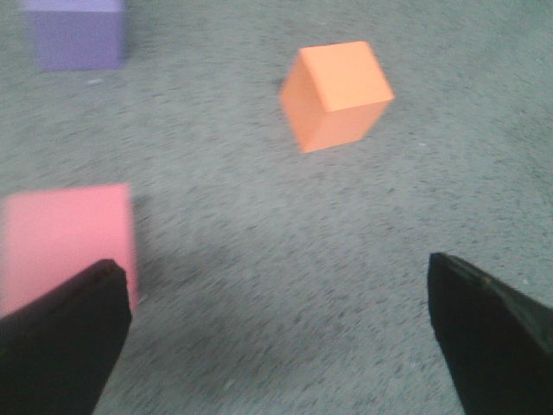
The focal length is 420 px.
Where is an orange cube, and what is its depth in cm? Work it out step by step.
Location: (337, 91)
Edge pixels: (286, 113), (382, 71)
Size in pixels = sqrt((382 - 286)^2 + (113 - 71)^2) = 105 px
Real size ≈ 8.5 cm
Distance from the camera = focal length * real size / size in pixels = 420 * 8.5 / 105 = 34.0 cm
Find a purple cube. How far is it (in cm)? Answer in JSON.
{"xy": [78, 35], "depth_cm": 30.2}
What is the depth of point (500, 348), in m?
0.081
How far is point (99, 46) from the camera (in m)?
0.318
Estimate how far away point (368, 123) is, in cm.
34.9
